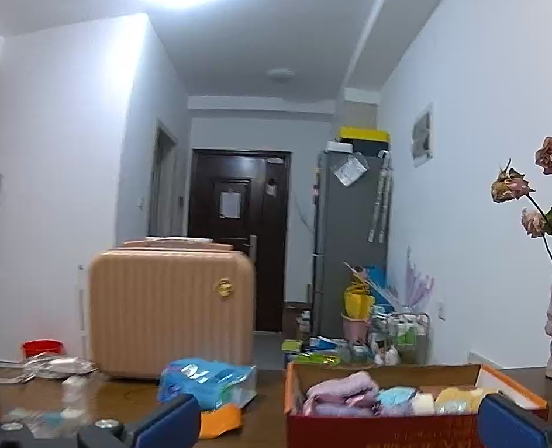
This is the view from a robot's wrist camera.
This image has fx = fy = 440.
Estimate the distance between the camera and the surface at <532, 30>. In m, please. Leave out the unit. 1.27
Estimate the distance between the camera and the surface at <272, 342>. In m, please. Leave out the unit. 4.34
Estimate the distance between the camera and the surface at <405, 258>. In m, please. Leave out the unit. 2.80
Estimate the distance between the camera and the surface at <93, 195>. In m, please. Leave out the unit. 2.87
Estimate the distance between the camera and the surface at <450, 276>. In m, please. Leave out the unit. 2.01
